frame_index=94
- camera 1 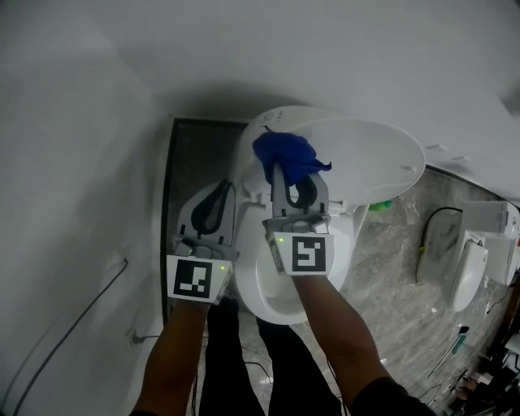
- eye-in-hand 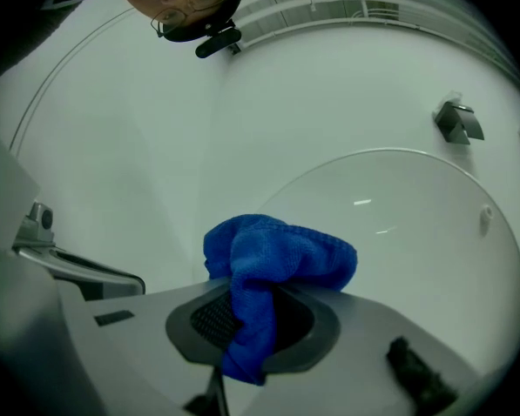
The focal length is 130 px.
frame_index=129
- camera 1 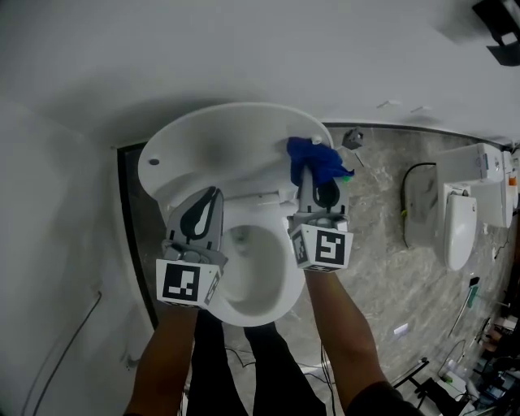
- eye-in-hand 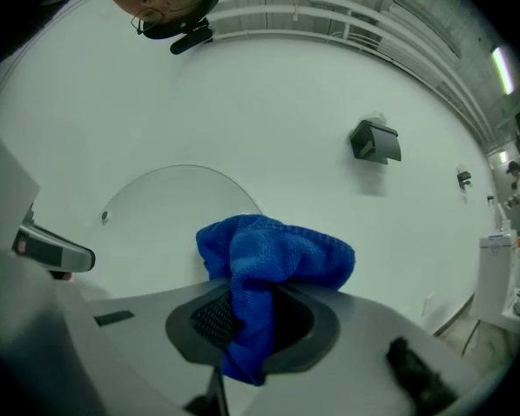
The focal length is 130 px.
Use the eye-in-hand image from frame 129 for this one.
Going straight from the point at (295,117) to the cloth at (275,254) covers 56.5 cm.
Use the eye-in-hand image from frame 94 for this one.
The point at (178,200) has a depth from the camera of 49.7 cm.
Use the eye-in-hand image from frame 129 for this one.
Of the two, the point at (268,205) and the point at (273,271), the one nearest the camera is the point at (273,271).
